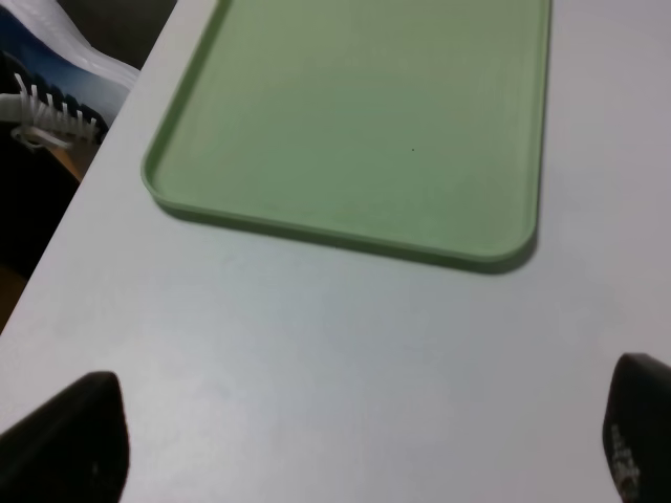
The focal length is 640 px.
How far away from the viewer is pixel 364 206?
41.5 centimetres

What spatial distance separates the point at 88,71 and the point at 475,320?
551mm

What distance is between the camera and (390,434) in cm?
34.0

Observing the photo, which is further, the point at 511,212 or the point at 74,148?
the point at 74,148

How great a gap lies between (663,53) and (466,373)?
312 mm

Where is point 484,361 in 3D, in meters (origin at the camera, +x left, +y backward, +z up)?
(-0.085, -0.362, -0.063)

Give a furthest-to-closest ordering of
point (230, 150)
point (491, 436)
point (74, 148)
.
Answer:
point (74, 148)
point (230, 150)
point (491, 436)

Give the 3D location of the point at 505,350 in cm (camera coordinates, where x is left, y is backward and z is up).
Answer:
(-9.8, -36.5, -5.7)

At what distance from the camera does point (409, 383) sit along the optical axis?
0.355 meters

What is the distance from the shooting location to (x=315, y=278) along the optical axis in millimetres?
388

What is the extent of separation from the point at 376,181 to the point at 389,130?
0.151 feet

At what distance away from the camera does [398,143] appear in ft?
1.453

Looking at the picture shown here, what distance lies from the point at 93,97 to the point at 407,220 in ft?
1.515

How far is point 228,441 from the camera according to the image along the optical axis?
0.337 m

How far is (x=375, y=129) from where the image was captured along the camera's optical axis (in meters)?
0.449

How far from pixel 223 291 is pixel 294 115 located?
14.5 centimetres

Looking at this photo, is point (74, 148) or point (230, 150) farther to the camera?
point (74, 148)

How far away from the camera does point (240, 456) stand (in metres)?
0.333

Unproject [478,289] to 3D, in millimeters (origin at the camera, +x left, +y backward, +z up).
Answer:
(-87, -385, -24)

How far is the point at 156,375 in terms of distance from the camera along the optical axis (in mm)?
356

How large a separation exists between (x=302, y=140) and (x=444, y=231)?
4.64 inches

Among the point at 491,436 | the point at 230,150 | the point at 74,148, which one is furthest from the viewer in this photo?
the point at 74,148

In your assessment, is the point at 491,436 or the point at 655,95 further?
the point at 655,95
